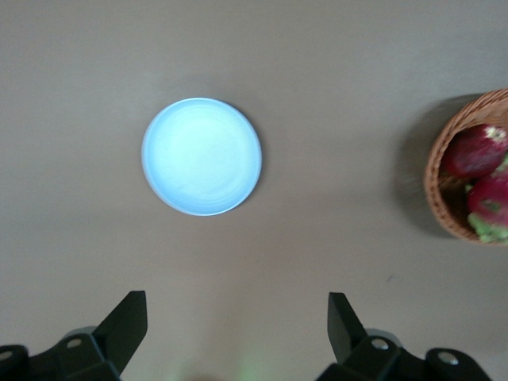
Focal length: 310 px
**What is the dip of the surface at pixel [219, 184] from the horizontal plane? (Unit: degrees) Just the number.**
7

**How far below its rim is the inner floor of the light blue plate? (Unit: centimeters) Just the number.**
2.0

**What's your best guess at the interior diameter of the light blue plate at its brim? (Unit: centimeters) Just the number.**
19.0

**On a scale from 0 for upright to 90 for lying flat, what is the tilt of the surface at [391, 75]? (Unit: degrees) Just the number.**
90

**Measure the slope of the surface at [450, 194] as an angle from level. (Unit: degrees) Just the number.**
4

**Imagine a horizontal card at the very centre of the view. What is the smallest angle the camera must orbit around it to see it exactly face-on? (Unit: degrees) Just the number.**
14

